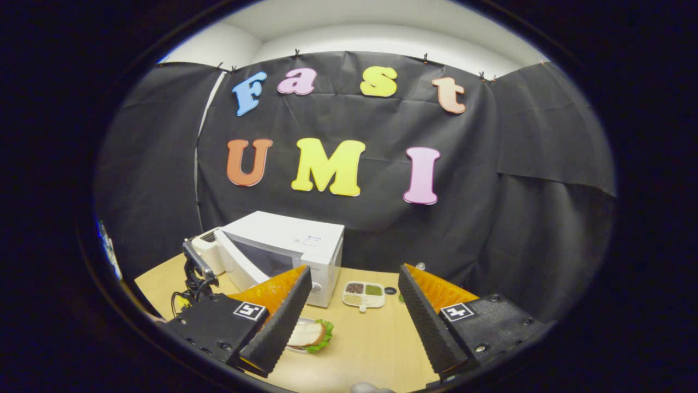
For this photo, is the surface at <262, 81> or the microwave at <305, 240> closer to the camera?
The microwave at <305, 240>.

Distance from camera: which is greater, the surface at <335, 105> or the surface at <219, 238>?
The surface at <335, 105>.

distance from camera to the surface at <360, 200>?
835 millimeters.

